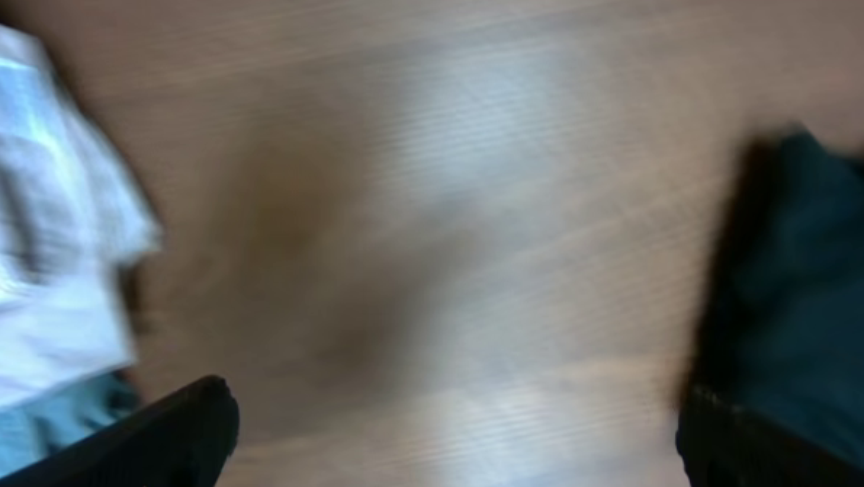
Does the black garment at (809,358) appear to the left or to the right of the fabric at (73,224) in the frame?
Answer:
right
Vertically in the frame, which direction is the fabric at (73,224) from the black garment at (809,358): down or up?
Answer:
up
